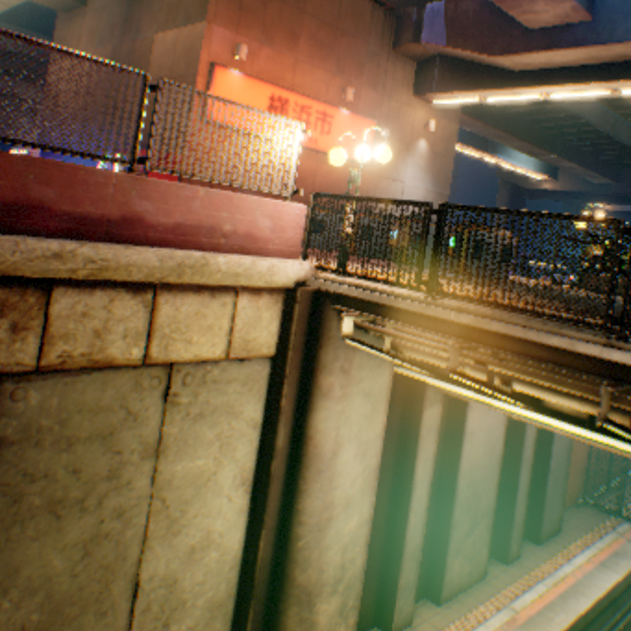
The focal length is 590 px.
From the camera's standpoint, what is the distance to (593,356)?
240 inches

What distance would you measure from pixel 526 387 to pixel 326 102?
14153 mm

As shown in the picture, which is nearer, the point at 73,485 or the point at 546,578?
the point at 73,485

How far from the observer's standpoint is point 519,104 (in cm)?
3141

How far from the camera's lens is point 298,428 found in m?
9.40

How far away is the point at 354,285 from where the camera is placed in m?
8.49

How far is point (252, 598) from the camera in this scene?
961 centimetres

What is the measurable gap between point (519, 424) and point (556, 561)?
3359 mm

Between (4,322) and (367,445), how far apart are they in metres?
5.48

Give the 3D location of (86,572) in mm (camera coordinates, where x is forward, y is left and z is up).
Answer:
(8120, 2664, -2978)

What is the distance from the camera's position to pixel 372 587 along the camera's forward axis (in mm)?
11271

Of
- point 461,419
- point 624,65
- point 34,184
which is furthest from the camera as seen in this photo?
point 624,65

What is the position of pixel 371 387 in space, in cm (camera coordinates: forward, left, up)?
(964, -92, -109)

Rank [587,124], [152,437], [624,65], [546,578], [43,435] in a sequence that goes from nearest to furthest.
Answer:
1. [43,435]
2. [152,437]
3. [546,578]
4. [624,65]
5. [587,124]

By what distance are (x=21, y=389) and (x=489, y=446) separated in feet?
29.1

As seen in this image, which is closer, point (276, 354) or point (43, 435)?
point (43, 435)

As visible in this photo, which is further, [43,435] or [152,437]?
[152,437]

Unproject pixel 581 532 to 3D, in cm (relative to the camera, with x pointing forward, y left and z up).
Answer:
(1575, -699, -556)

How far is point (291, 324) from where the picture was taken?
9.04 meters

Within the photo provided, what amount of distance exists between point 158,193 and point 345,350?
3504 millimetres

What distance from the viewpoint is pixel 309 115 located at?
730 inches

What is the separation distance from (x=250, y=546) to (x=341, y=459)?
70.9 inches

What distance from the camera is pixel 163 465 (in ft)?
27.8
